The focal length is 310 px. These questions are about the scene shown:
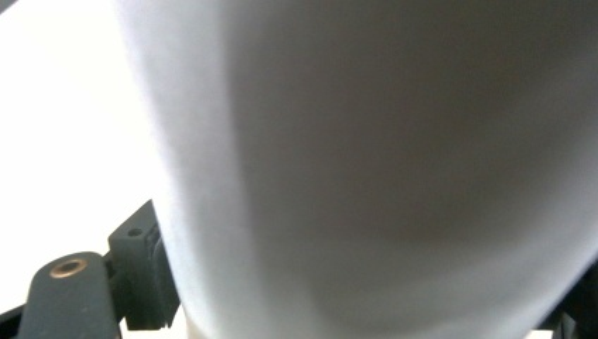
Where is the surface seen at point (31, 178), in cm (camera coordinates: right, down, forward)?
(-24.1, 0.8, 27.3)

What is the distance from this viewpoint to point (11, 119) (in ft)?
0.97

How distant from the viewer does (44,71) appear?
321 mm

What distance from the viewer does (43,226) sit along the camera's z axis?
256 mm

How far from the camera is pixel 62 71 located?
1.055 ft

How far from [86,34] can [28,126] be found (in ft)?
0.40

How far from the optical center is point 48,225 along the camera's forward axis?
0.26 m

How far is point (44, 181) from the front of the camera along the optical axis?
272 mm

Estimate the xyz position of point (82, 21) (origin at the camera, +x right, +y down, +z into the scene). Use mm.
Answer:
(-248, -169, 347)

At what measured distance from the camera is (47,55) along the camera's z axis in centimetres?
32.9

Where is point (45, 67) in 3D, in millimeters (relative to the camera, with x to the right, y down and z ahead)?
(-270, -109, 323)

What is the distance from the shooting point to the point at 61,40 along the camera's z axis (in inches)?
13.27

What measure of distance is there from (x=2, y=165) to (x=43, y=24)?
17.7 cm

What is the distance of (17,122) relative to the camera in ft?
0.97
